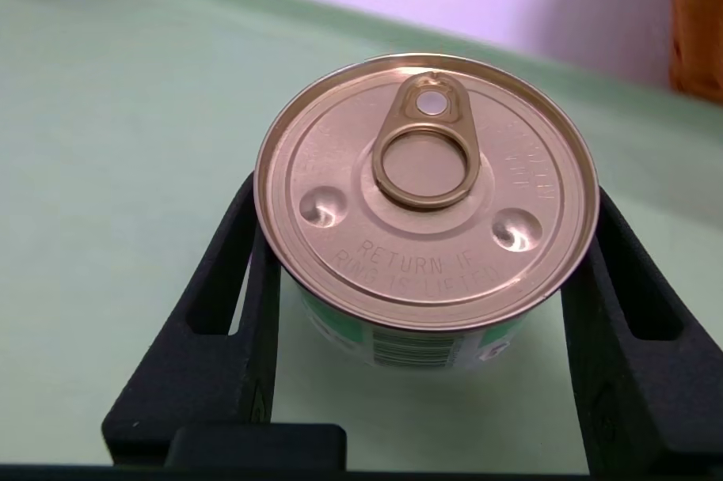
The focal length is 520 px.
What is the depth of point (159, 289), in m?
0.16
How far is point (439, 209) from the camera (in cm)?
9.7
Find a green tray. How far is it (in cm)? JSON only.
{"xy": [77, 84], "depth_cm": 22.0}
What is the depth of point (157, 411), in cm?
7.1
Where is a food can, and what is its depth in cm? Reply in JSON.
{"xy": [429, 193], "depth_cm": 9.7}
